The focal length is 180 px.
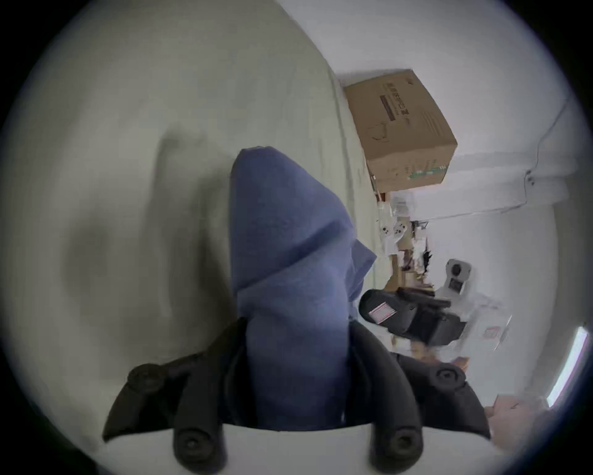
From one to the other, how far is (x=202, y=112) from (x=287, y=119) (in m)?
0.129

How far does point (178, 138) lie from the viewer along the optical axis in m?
0.083

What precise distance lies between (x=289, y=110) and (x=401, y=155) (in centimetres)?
76.0

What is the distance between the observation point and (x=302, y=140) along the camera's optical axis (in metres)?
0.219

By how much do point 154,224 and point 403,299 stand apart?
0.209 m

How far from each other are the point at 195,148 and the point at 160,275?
81mm

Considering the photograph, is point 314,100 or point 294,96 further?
point 314,100

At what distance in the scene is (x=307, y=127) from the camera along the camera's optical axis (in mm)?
241

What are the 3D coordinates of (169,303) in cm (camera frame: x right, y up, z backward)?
(-6.7, -3.4, -7.2)

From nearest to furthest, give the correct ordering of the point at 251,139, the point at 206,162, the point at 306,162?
1. the point at 206,162
2. the point at 251,139
3. the point at 306,162

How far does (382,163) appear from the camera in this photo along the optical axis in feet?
2.586

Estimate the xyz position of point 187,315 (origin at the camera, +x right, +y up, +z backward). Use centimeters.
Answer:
(-6.1, -4.3, -8.0)

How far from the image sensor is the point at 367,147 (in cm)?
75.0

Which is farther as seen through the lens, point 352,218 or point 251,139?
point 352,218

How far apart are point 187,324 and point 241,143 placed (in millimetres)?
137

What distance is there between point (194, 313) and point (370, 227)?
514 millimetres

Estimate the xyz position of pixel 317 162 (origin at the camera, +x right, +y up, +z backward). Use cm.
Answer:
(3.1, 11.3, -24.8)

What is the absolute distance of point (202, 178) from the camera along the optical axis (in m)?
0.098

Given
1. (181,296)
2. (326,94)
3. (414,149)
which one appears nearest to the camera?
(181,296)

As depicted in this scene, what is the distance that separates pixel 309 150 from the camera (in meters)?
0.232

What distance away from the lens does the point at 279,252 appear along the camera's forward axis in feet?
0.276

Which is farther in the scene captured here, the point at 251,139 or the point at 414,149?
the point at 414,149

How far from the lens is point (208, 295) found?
0.093 m
